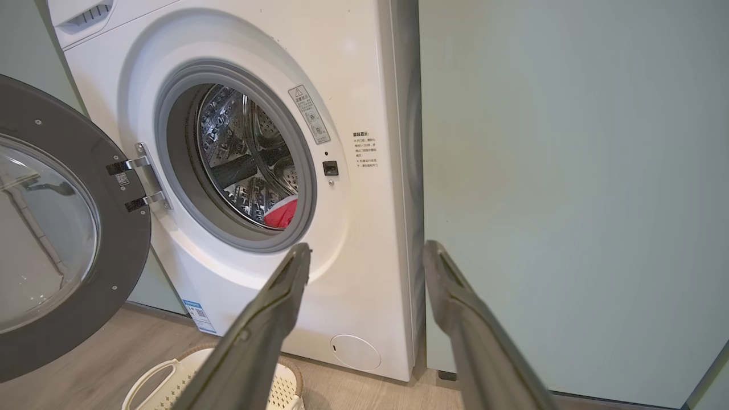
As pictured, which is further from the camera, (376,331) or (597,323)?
(376,331)

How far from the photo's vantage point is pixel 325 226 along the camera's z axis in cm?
47.8

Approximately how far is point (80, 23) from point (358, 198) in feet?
1.842

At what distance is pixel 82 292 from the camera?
46.7 centimetres

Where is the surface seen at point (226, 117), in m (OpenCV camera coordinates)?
(-0.367, -0.236, 0.734)

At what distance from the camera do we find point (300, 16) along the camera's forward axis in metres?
0.326

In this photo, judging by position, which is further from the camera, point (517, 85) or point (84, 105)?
point (84, 105)

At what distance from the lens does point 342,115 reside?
36.1 centimetres

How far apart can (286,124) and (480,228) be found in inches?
12.43

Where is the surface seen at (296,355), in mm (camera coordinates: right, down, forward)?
(-162, 361, 662)

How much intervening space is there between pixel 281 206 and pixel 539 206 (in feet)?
1.856

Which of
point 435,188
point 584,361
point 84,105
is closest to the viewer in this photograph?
point 435,188

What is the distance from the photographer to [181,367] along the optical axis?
55.0cm

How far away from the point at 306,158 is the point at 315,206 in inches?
3.45

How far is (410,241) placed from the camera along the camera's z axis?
1.419 feet

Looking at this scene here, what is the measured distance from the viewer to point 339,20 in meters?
0.316

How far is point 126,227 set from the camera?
51.7 cm

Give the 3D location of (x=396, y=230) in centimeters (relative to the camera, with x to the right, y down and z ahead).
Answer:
(4.9, 3.8, 41.6)

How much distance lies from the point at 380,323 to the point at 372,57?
0.440m

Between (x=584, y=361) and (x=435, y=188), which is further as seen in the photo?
(x=584, y=361)

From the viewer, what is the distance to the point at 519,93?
0.979ft

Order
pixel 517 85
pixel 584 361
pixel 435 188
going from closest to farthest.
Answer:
pixel 517 85 → pixel 435 188 → pixel 584 361

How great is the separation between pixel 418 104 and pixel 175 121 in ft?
1.452
